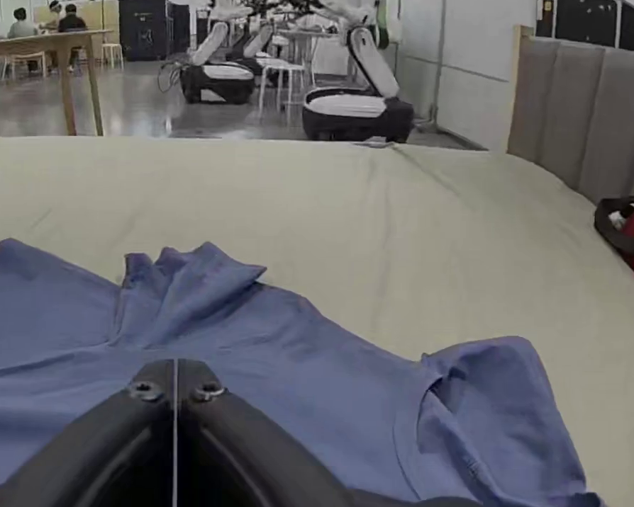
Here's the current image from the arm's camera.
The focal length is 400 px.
What is the depth value of point (415, 101), in centimetres? Don't use digits. three hundred fifty-three centimetres
What is the depth value of point (225, 104), in centimetres? Don't use digits. three hundred fifty-nine centimetres
What is the depth value of point (364, 479), in centimetres? Don't use digits. twenty-six centimetres
What is the depth value of point (384, 440), in centimetres? Don't use digits. twenty-nine centimetres
What is the depth value of point (198, 127), in centimetres? Don't use digits. two hundred eighty-five centimetres
What is the depth value of point (298, 6), in centimetres? Don't use digits. two hundred thirty-six centimetres
